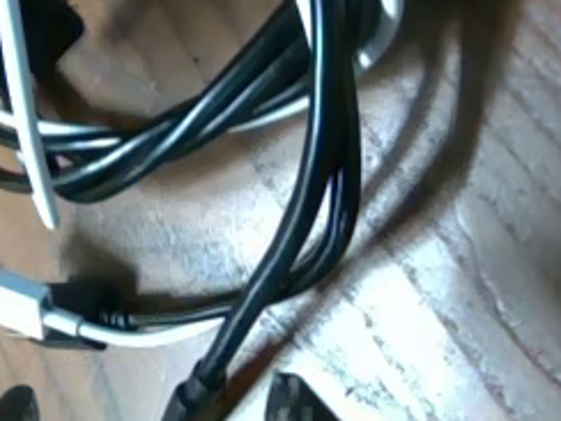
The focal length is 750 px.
If I drew a straight line from the spot at pixel (166, 5) to the spot at pixel (555, 261), how long would it be? (Unit: inches) Just the number. -> 3.4
Please determine how far apart the spot at pixel (125, 355) and the spot at pixel (359, 392) are. (Unit: inches) Just the number. -> 2.3
Quick one: depth of the spot at pixel (359, 392)? (Unit: inches) Just the number. -> 5.5
Find which of the spot at pixel (555, 261) and the spot at pixel (166, 5) lies farther from the camera. -> spot at pixel (166, 5)
If I'm looking through this camera, how far away is the spot at pixel (109, 83)? (Unit: inches) Just the number. -> 6.4
Depth estimate for the spot at pixel (125, 355), please. (Unit: inches) Just the number. -> 6.7
